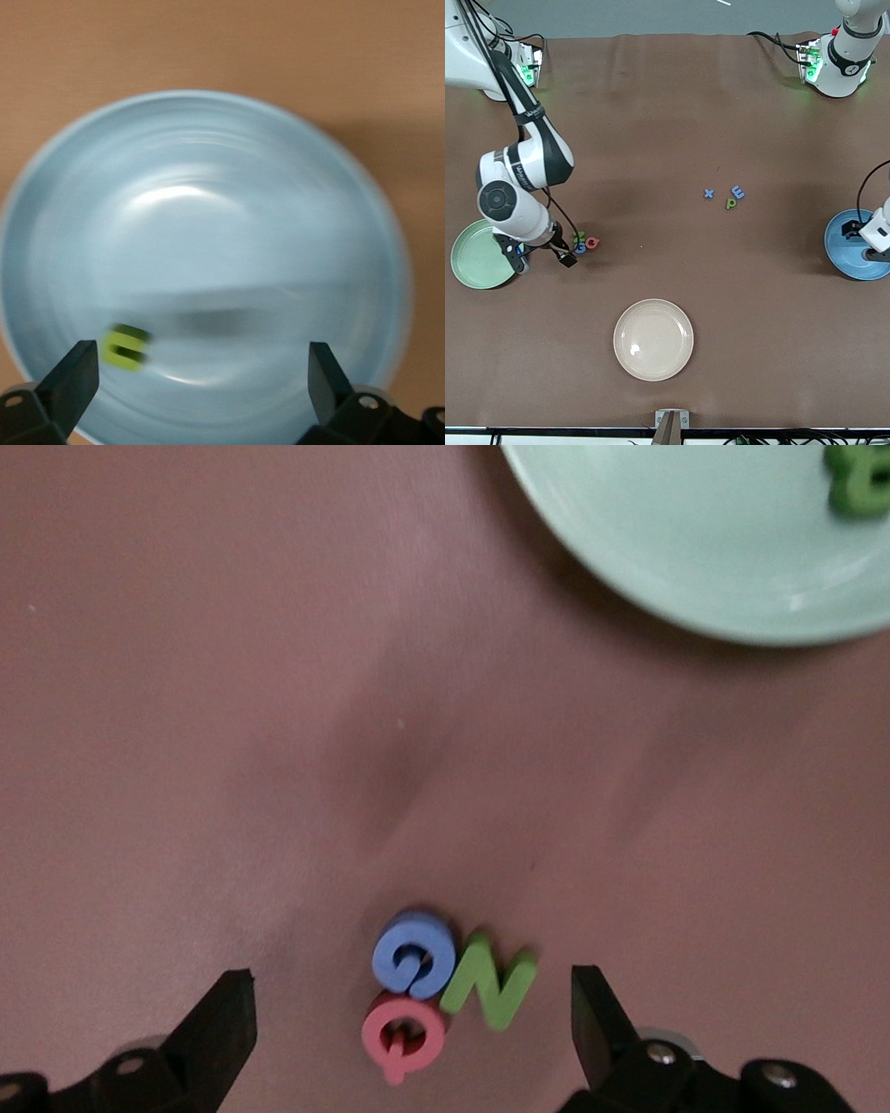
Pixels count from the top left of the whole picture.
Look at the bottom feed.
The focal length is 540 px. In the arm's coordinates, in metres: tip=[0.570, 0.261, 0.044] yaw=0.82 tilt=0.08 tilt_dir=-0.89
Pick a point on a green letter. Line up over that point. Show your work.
Green letter: pixel (856, 478)
Where the gripper would land: (419, 920)
Offset right in the picture ≈ 0.143 m
Offset up in the picture ≈ 0.151 m
Picture right, in the arm's axes = (cos(yaw), sin(yaw)) = (cos(0.82), sin(0.82)) = (0.682, 0.731)
Picture up, in the arm's axes = (-sin(yaw), cos(yaw)) = (-0.731, 0.682)
Move = offset right · picture right + offset up · picture up = 0.143 · (0.682, 0.731) + 0.151 · (-0.731, 0.682) = (-0.013, 0.208) m
New position = tip + move = (0.570, 0.261) + (-0.013, 0.208) = (0.557, 0.469) m
Distance to move = √((-0.013)² + 0.208²) = 0.208 m
Already lined up (within 0.02 m)? 0.208 ≥ 0.02, so no
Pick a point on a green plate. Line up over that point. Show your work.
Green plate: pixel (668, 542)
Where the gripper would land: (419, 920)
Offset right in the picture ≈ 0.085 m
Offset up in the picture ≈ 0.133 m
Picture right, in the arm's axes = (cos(yaw), sin(yaw)) = (cos(0.82), sin(0.82)) = (0.682, 0.731)
Picture up, in the arm's axes = (-sin(yaw), cos(yaw)) = (-0.731, 0.682)
Move = offset right · picture right + offset up · picture up = 0.085 · (0.682, 0.731) + 0.133 · (-0.731, 0.682) = (-0.039, 0.153) m
New position = tip + move = (0.570, 0.261) + (-0.039, 0.153) = (0.531, 0.414) m
Distance to move = √((-0.039)² + 0.153²) = 0.158 m
Already lined up (within 0.02 m)? 0.158 ≥ 0.02, so no
